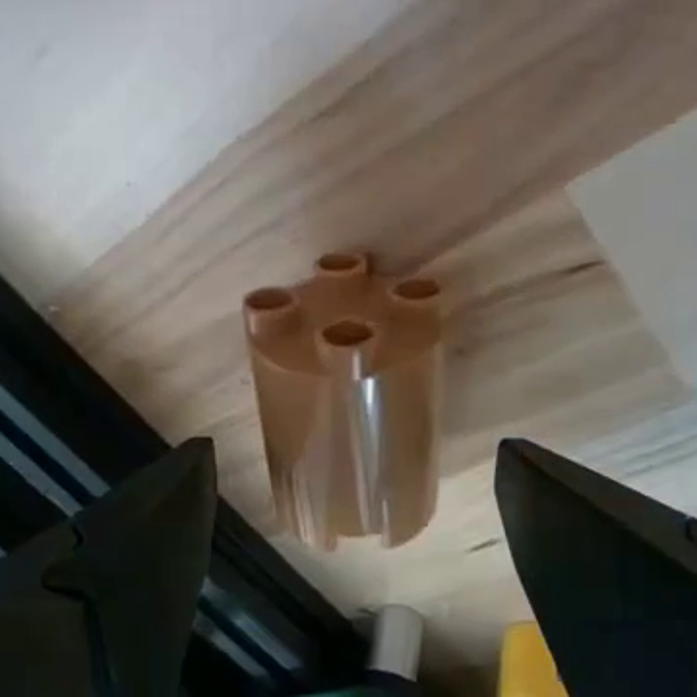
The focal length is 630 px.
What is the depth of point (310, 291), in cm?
10.5
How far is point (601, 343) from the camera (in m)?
0.104
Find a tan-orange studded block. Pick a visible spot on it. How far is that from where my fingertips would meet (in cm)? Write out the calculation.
Where the fingertips would meet: at (366, 463), depth ≈ 11.0 cm
Tan-orange studded block: at (343, 395), depth ≈ 9.2 cm
Ahead = object depth − fingertip depth = 9.2 − 11.0 = -1.8 cm
Right of the fingertips ≈ -0.5 cm
Down from the fingertips ≈ -1.3 cm
Straight-line distance = √(ahead² + right² + down²) = √((-1.8)² + (-0.5)² + (-1.3)²) = 2.3 cm
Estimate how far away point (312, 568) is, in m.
0.163
